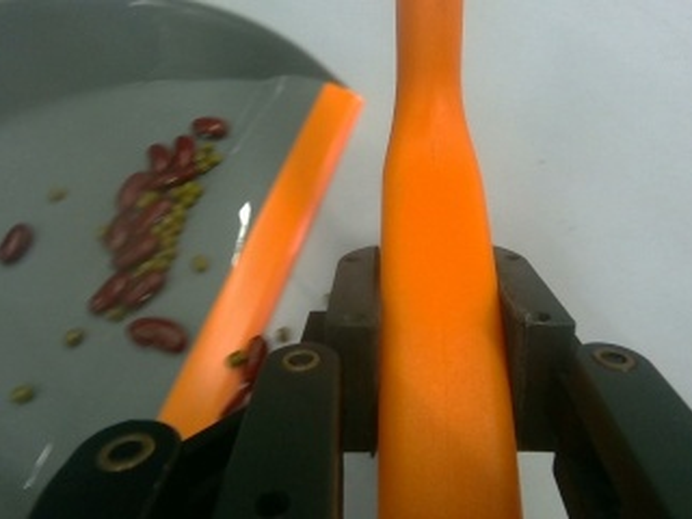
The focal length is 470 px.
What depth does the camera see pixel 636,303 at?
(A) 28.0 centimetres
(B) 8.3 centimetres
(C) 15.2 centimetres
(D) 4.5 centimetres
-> (C)
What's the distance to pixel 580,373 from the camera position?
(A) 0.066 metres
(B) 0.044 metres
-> (A)
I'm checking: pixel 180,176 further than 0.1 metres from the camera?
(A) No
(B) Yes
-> (B)
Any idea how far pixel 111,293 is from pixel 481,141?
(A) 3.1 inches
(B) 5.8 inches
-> (B)
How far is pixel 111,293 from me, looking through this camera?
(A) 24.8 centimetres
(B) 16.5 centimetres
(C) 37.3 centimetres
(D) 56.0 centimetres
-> (B)
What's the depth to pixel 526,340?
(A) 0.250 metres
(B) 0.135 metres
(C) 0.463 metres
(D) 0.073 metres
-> (D)
